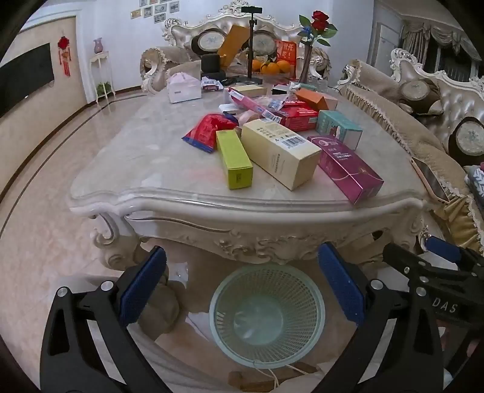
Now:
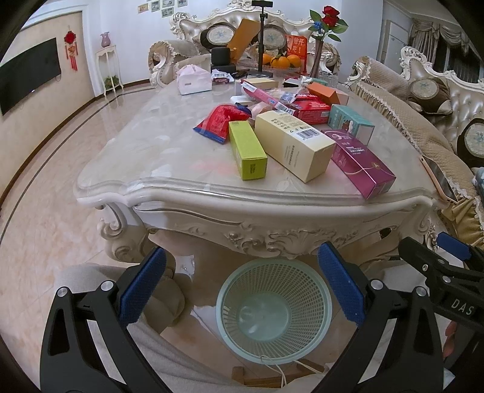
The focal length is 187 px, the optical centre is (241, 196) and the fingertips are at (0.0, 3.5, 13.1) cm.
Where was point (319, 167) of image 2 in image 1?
[305, 174]
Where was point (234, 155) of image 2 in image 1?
[222, 164]
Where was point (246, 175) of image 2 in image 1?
[233, 184]
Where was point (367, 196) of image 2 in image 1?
[354, 201]
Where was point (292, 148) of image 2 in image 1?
[277, 156]
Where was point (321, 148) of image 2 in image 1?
[306, 156]
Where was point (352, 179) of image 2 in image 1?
[339, 184]
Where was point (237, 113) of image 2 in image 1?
[224, 122]
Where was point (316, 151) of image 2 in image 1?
[301, 159]
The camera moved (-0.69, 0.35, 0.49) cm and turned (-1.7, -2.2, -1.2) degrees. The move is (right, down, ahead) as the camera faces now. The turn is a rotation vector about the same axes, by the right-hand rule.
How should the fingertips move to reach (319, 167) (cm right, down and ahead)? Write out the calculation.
In image 1: (305, 174)
Lens distortion: small
Corrected for the turn = (305, 174) rotated by (1.7, 2.2, 1.2) degrees = (314, 169)
Shift in x = 314 - 319 = -5 px, too small to triangulate
Estimated depth ≈ 20.7 cm
Right of the camera ≈ 9.2 cm
Down from the camera ≈ -3.5 cm
Offset = (right, down, depth) - fingertips = (9.2, -3.5, 20.7) - (0.0, 3.5, 13.1) = (9.2, -7.0, 7.6) cm
Is that point where the fingertips would close? no
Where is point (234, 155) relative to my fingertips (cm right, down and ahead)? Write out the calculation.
In image 1: (222, 164)
Lens distortion: small
Corrected for the turn = (222, 164) rotated by (1.7, 2.2, 1.2) degrees = (230, 158)
Shift in x = 230 - 234 = -4 px, too small to triangulate
Estimated depth ≈ 23.9 cm
Right of the camera = (x - centre x) × depth / focal length = (234 - 241) × 23.9 / 187 = -0.9 cm
Down from the camera = (y - centre y) × depth / focal length = (155 - 196) × 23.9 / 187 = -5.2 cm
Offset = (right, down, depth) - fingertips = (-0.9, -5.2, 23.9) - (0.0, 3.5, 13.1) = (-0.9, -8.7, 10.8) cm
Is that point where the fingertips would close? no
